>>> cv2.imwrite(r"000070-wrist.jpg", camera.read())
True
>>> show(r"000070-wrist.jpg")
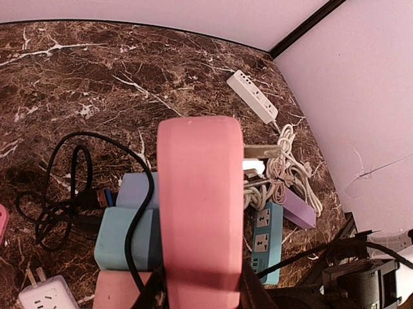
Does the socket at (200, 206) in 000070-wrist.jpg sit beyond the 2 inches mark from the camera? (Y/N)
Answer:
Y
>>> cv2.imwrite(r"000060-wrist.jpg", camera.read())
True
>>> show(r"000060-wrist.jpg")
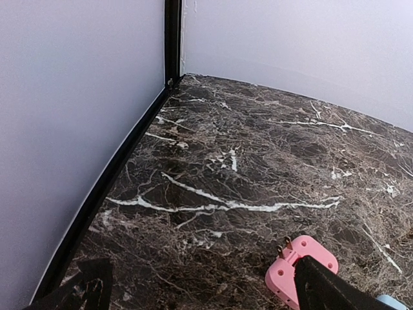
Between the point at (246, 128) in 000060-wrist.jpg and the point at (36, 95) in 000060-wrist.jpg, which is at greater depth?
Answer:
the point at (246, 128) in 000060-wrist.jpg
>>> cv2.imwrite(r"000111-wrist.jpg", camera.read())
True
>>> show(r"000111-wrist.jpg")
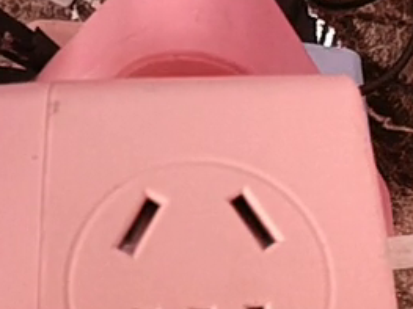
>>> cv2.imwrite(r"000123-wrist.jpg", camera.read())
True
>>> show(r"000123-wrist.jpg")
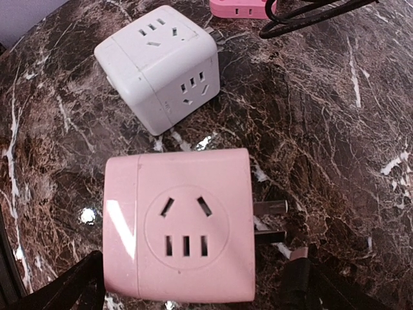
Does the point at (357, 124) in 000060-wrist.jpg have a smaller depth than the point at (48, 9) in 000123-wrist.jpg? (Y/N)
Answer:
N
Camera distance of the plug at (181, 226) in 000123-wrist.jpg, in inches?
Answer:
3.0 inches
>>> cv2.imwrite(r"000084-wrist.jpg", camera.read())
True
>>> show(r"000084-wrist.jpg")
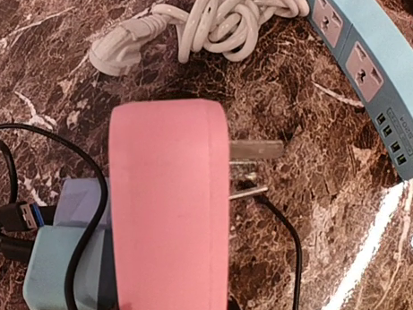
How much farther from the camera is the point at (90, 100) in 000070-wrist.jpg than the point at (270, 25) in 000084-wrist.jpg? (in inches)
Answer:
3.8 inches
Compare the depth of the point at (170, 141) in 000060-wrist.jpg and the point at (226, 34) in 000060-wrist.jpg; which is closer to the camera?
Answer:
the point at (170, 141) in 000060-wrist.jpg
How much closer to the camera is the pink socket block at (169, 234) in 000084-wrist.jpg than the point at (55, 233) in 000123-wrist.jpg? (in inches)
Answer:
2.5 inches
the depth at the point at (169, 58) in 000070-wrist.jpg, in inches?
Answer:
18.5 inches
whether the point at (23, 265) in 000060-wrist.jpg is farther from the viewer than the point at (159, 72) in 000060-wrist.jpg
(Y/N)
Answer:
N
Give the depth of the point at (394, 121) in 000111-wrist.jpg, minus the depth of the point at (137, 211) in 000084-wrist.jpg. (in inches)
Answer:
6.6 inches
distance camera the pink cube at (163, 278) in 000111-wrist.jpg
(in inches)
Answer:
2.4 inches
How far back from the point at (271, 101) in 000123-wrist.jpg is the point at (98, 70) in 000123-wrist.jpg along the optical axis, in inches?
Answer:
1.1 inches
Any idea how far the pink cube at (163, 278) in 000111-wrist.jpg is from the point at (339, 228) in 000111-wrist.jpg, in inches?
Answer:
0.9 inches
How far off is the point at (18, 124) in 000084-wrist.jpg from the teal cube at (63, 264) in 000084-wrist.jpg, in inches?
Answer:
7.1 inches
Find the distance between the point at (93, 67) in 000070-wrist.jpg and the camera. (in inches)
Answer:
14.0 inches
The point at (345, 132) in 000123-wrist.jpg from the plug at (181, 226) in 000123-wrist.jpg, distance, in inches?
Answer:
5.3 inches
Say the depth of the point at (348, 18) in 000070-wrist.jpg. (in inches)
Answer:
22.6 inches
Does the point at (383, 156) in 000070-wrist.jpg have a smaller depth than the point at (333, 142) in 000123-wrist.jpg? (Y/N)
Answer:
N
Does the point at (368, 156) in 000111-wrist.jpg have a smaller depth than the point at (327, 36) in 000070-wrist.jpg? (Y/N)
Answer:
Y
